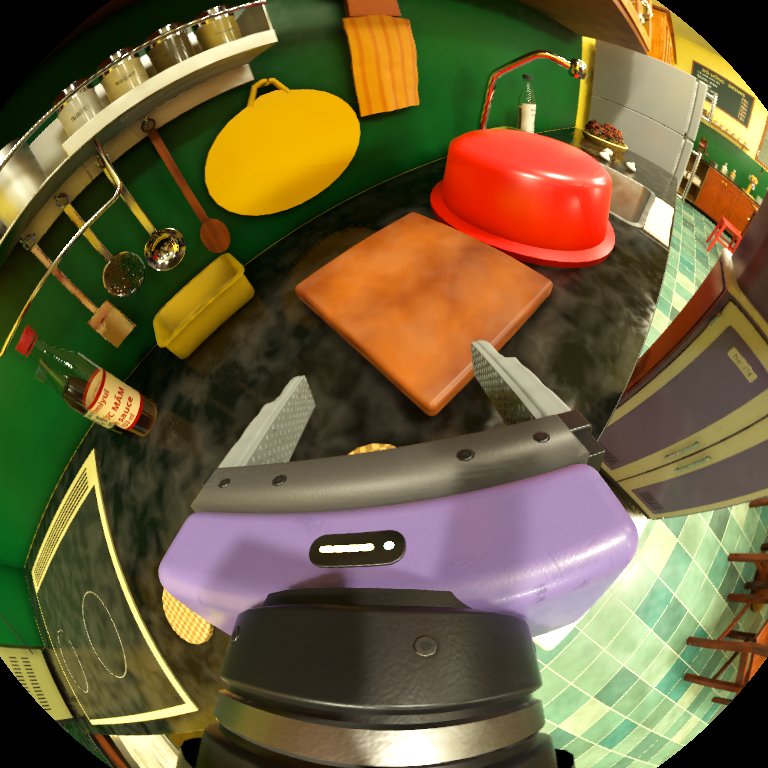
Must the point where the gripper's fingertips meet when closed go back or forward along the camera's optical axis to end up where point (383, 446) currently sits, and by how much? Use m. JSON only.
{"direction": "forward", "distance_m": 0.080}

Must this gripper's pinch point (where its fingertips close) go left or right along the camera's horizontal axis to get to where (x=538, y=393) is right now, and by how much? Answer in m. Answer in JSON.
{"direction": "right", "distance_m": 0.058}

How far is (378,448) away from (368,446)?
0.010 metres

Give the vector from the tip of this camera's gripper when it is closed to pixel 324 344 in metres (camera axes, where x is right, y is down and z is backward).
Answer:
(-0.077, -0.043, -0.157)

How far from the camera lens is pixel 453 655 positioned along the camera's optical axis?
24mm

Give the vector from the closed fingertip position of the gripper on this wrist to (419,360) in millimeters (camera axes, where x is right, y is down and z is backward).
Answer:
(31, -17, -92)

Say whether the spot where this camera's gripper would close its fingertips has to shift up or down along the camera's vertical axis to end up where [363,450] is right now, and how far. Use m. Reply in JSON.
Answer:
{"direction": "down", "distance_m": 0.070}

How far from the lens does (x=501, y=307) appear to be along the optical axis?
29.2cm

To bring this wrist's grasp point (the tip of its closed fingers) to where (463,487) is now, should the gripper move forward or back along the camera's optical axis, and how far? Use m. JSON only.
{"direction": "back", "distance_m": 0.128}

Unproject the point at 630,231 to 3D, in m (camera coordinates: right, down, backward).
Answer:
(0.516, -0.319, -0.372)

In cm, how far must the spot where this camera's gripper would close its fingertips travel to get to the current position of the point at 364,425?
11.4

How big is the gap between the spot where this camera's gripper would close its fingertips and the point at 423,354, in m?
0.104

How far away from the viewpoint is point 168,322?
39.9cm

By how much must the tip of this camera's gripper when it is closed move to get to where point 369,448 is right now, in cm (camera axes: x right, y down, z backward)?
(-1.7, 6.7, -8.1)

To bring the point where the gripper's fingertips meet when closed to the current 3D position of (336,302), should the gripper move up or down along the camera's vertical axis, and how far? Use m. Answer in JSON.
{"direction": "up", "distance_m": 0.094}

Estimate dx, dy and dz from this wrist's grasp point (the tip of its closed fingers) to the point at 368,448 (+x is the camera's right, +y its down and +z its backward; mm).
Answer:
(-18, 68, -81)

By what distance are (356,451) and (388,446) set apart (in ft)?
0.103

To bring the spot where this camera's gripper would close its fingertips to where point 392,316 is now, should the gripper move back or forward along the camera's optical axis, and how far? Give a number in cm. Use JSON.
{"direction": "forward", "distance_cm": 12.3}

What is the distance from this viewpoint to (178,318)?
412mm
